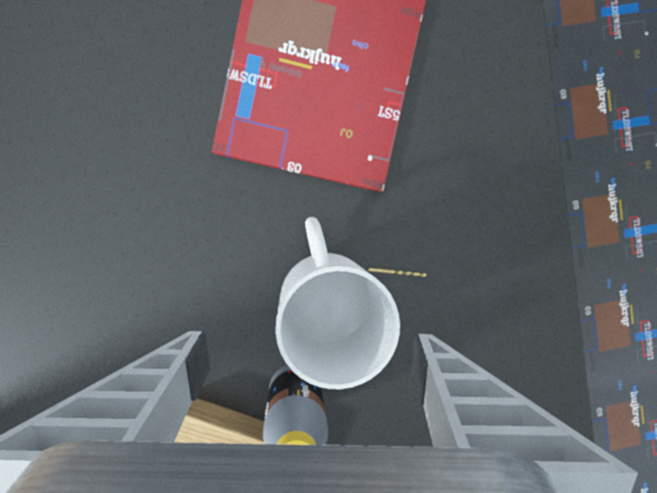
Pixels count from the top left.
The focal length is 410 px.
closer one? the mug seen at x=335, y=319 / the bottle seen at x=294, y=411 bottle
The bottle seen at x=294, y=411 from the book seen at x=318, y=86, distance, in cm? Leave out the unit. 27.8
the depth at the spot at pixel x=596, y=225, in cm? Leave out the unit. 113.3
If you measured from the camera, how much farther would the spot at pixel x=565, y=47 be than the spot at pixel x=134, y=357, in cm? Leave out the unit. 69.9
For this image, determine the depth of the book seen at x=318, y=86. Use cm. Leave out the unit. 37.7
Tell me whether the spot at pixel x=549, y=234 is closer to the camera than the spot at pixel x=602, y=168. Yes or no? yes
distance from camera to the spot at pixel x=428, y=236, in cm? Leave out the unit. 40.7
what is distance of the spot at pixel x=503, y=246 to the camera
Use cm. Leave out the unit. 41.4
